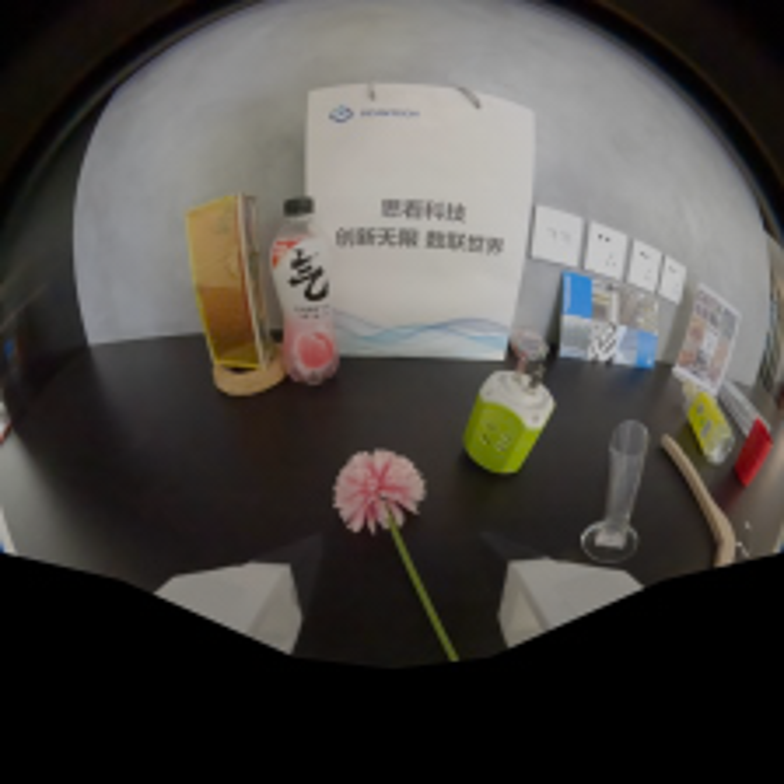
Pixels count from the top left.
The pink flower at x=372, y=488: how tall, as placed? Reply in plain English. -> It stands 4.1 cm high.
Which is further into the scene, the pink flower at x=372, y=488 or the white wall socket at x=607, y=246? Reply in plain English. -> The white wall socket lies farther out.
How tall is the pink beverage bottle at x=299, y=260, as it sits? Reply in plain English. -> It's 19.3 cm tall.
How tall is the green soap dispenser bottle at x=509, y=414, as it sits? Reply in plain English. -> Its top is 9.4 cm up.
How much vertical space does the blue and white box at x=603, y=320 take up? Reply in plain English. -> Its top is 12.0 cm up.
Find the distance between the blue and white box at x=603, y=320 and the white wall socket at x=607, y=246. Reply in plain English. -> The distance is about 12.6 cm.
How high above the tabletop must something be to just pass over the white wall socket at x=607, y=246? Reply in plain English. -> Its top is 22.0 cm up.
